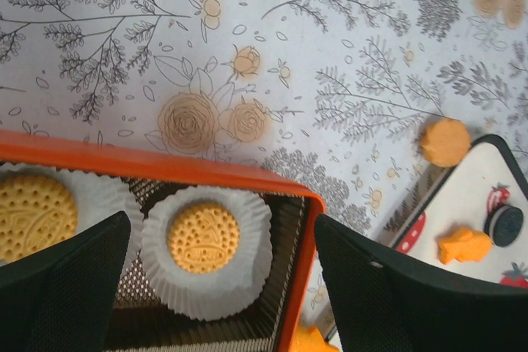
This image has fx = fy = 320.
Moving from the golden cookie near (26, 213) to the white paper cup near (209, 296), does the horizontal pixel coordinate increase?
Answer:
yes
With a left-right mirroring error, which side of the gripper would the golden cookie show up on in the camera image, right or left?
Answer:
right
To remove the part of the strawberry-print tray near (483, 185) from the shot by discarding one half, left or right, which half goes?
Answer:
right
